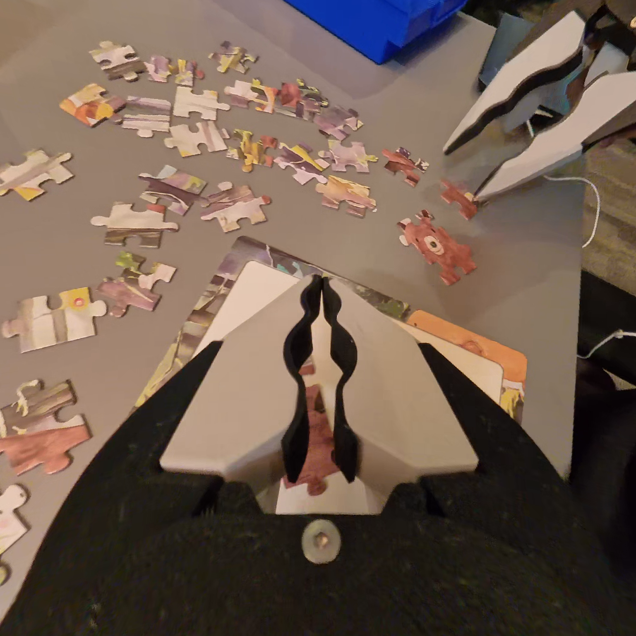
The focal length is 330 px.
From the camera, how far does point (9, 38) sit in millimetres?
260

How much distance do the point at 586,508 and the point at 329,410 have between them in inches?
6.09

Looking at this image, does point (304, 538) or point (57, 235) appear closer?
point (304, 538)

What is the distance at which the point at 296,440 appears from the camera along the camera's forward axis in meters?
0.07

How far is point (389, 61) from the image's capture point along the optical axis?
0.34m

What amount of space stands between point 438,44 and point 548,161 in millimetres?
259

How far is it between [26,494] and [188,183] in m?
0.20

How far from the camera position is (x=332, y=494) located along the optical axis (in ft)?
0.58

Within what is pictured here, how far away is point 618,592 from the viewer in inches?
6.18

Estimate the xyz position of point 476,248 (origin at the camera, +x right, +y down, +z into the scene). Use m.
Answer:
(0.127, -0.055, 0.260)

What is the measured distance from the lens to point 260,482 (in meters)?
0.07

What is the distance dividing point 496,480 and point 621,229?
190.2 cm

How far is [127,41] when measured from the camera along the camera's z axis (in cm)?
28.1

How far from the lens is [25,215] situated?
20.8 centimetres

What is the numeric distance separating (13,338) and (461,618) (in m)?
0.23

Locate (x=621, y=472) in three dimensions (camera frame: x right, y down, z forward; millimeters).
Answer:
(177, 90, 188)

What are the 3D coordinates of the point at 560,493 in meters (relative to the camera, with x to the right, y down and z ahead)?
(0.045, 0.032, 0.060)

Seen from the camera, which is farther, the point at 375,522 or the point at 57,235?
the point at 57,235

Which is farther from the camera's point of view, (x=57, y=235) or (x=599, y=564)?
(x=57, y=235)

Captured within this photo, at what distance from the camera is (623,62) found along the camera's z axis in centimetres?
19.9

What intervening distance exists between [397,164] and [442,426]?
26.4cm
